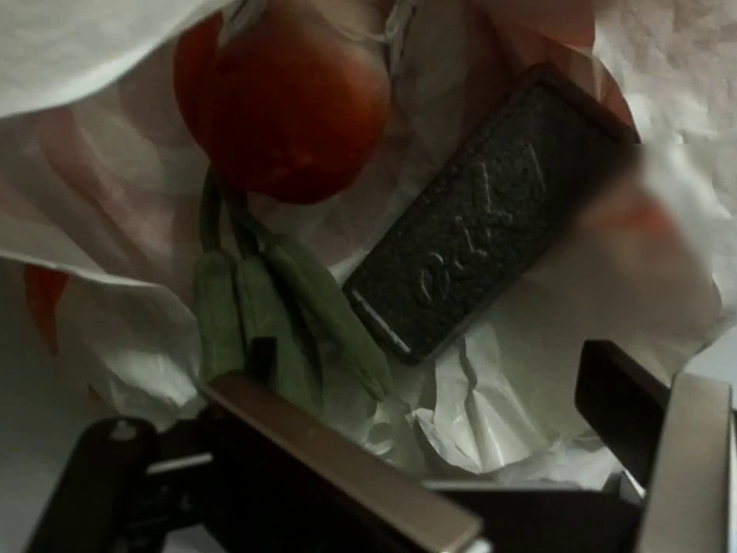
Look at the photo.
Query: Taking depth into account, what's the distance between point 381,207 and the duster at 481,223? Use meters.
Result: roughly 0.055 meters
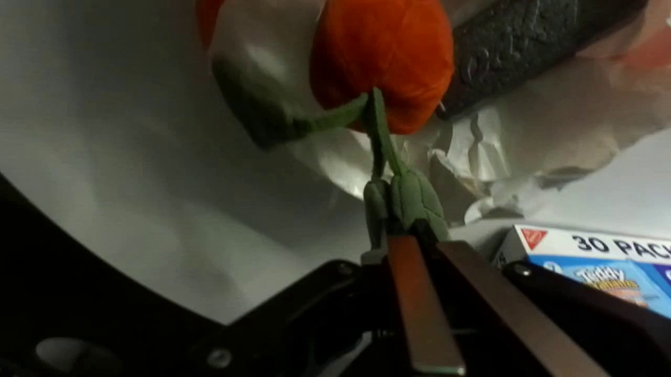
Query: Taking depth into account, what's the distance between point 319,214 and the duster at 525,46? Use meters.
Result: roughly 0.239 meters
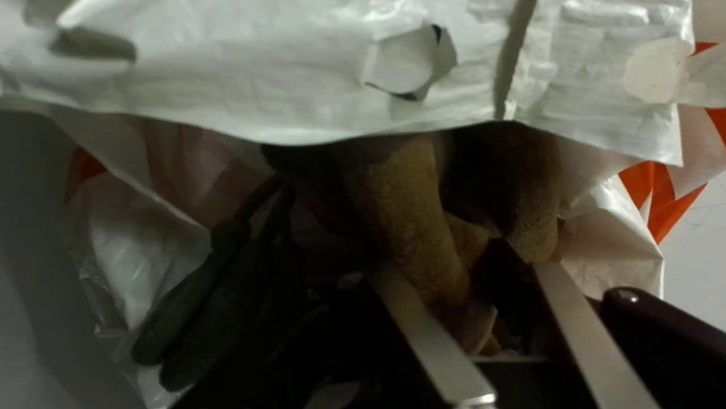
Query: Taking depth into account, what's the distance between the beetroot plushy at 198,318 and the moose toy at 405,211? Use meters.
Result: roughly 0.140 meters
